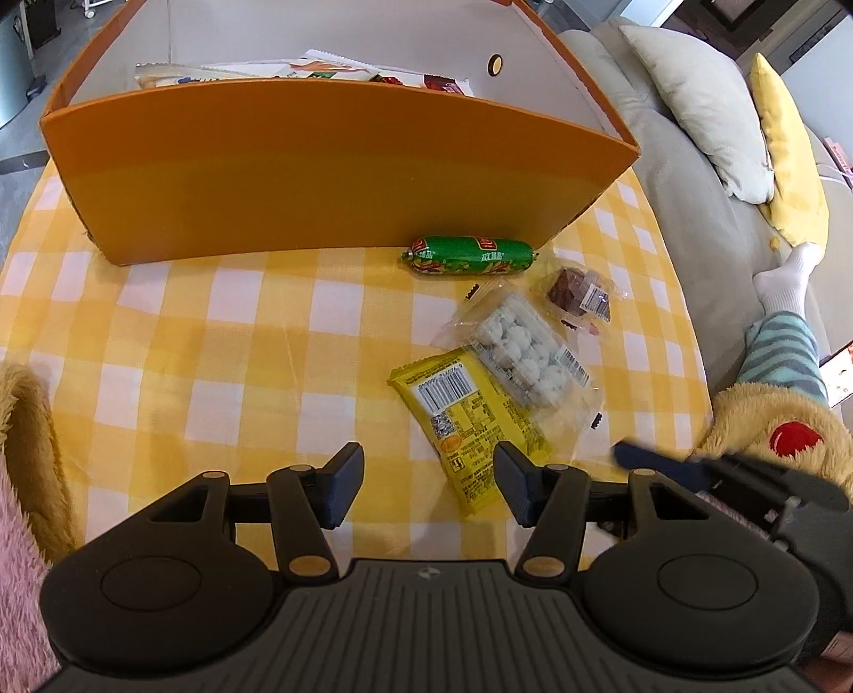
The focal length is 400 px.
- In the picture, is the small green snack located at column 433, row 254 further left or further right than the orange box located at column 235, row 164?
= right
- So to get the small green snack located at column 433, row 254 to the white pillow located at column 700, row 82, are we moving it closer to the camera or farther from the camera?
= farther
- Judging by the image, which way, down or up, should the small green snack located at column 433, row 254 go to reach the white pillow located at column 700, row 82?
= up
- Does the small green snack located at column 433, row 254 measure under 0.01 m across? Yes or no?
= No
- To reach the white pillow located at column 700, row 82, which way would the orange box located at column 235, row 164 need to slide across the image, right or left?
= right
